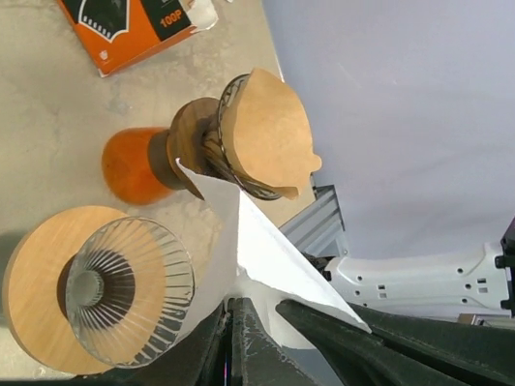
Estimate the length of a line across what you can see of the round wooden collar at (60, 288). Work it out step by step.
Actual size ≈ 10.6 cm
Edges: (53, 367), (69, 208)
Apparent size = √((69 − 53)² + (367 − 208)²) = 160 px
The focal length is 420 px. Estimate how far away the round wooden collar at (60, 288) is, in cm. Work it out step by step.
Depth = focal length × actual size ÷ apparent size = 420 × 10.6 ÷ 160 = 27.8 cm
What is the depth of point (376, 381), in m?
0.152
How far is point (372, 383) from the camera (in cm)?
15.4
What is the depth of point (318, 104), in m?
0.774
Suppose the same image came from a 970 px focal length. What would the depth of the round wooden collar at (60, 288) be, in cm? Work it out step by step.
Depth = focal length × actual size ÷ apparent size = 970 × 10.6 ÷ 160 = 64.3 cm
